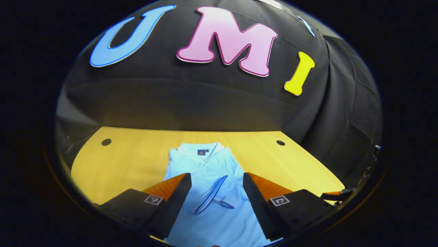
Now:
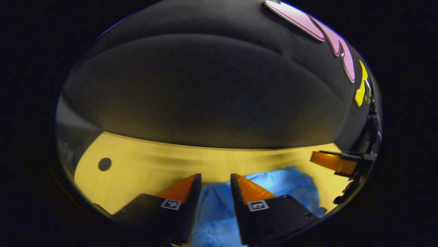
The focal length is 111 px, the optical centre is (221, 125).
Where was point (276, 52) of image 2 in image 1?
[180, 82]
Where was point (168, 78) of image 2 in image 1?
[147, 95]
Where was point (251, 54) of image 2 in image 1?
[171, 85]
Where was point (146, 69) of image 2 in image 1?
[140, 92]
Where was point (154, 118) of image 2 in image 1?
[141, 111]
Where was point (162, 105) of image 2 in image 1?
[145, 105]
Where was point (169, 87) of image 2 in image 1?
[148, 99]
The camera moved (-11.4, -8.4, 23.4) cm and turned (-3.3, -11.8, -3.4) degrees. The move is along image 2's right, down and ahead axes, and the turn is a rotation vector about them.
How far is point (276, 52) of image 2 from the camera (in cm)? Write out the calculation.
In image 1: (180, 82)
Lens distortion: too large to triangulate
Estimated depth ~ 8.5 cm
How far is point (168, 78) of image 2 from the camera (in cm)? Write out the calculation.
In image 1: (147, 95)
Lens distortion: too large to triangulate
Estimated depth ~ 10.7 cm
